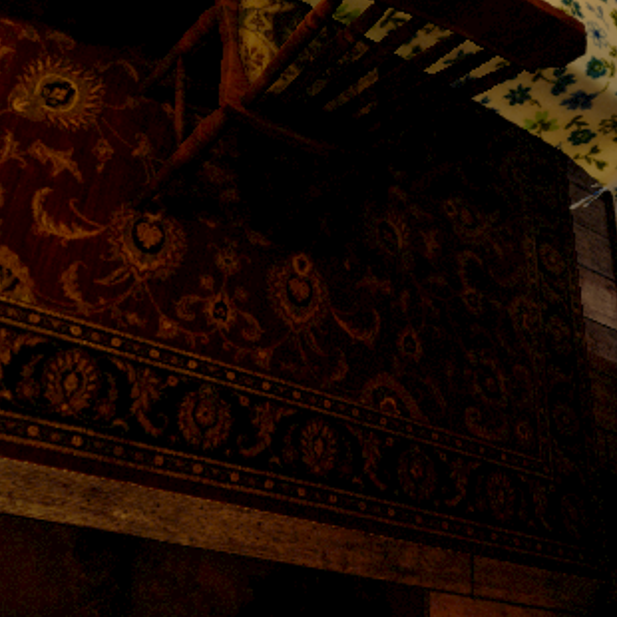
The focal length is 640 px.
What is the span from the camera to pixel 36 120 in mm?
1701

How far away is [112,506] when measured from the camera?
1.58m

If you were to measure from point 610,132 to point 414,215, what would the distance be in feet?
2.42

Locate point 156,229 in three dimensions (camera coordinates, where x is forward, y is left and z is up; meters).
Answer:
(1.85, 0.46, 0.24)

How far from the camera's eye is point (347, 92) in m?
1.59

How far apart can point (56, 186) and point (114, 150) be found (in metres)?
0.23

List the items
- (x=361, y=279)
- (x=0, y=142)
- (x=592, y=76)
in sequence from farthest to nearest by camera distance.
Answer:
(x=361, y=279) → (x=592, y=76) → (x=0, y=142)

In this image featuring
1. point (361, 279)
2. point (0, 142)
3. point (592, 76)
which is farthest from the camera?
point (361, 279)

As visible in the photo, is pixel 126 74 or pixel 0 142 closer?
pixel 0 142

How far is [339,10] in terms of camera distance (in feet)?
5.24

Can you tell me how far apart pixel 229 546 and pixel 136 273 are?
2.59 feet

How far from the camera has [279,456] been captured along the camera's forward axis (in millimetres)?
1902

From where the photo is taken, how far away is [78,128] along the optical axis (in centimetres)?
178

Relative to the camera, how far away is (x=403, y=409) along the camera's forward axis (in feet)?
7.35

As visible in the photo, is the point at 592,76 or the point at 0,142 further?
the point at 592,76

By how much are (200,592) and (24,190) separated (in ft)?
3.83

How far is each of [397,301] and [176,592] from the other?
1.23m

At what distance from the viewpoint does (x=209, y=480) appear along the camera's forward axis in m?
1.75

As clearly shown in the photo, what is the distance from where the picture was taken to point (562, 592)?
247 cm

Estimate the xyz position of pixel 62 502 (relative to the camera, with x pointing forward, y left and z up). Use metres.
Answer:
(1.51, 0.61, -0.47)

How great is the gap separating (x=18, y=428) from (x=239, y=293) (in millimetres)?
772

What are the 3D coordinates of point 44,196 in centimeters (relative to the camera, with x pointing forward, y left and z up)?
(166, 74, 31)
